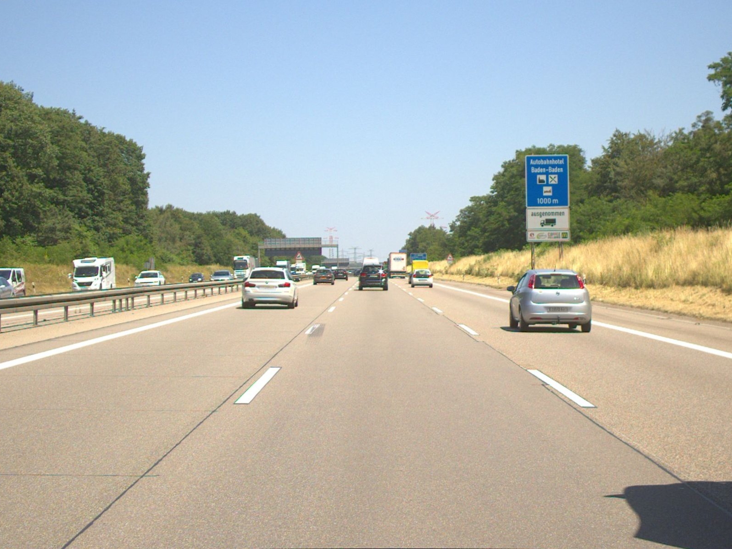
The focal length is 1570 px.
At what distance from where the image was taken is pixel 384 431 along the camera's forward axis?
14455 millimetres

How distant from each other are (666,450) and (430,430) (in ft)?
7.98

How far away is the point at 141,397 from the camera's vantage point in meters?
17.9

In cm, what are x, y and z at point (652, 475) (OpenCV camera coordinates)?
(211, 148, 1157)

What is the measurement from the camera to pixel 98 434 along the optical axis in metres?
14.1

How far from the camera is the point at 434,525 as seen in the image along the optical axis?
30.4ft

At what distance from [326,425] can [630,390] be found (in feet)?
19.3

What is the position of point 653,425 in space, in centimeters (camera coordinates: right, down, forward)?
(279, 146, 1522)

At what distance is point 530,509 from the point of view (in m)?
9.87

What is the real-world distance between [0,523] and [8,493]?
51.1 inches

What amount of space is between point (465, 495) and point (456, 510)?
24.8 inches

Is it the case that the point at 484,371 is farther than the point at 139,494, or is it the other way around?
the point at 484,371

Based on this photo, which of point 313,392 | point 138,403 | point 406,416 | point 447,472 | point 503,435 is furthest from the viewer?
point 313,392

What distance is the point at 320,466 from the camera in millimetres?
11879

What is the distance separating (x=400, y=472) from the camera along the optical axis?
38.3ft

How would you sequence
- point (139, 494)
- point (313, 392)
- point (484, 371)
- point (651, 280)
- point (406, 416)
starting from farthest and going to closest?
point (651, 280), point (484, 371), point (313, 392), point (406, 416), point (139, 494)

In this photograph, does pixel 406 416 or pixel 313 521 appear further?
pixel 406 416

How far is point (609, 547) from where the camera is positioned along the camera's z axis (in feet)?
28.0

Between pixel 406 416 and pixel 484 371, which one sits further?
pixel 484 371

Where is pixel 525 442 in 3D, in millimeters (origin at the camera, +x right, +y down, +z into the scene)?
(1387, 1446, 13587)

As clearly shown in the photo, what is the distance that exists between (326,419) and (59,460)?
12.6 feet

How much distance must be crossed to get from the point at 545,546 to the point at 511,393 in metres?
9.98

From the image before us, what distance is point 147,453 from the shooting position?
12838 millimetres
